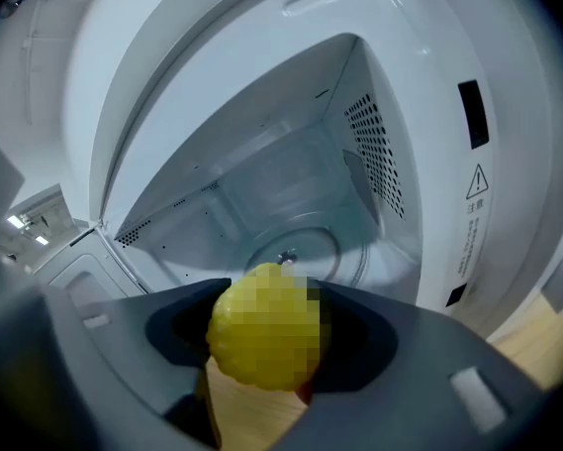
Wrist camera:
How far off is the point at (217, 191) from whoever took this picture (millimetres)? Its depth is about 348 mm.
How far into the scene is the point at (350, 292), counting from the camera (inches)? Roughly 2.8 in.
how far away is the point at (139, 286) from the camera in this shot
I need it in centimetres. Looks like 15.4 cm.
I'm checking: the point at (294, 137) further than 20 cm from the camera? Yes
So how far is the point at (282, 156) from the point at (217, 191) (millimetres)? My estimate is 185 mm.
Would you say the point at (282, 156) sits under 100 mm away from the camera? No
